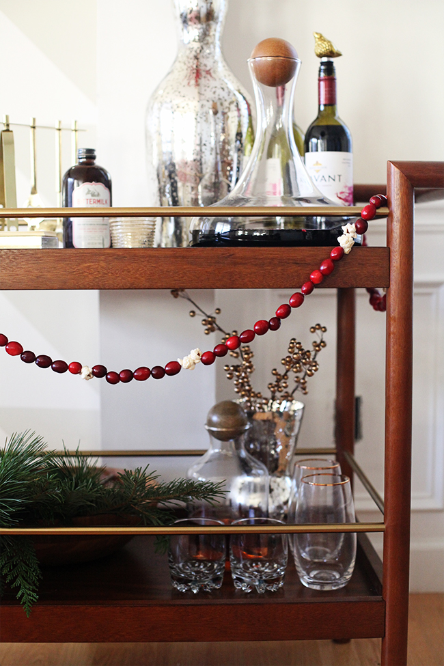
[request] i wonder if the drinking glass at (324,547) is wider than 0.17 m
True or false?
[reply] false
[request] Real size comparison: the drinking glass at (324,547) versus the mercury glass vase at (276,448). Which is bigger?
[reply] mercury glass vase
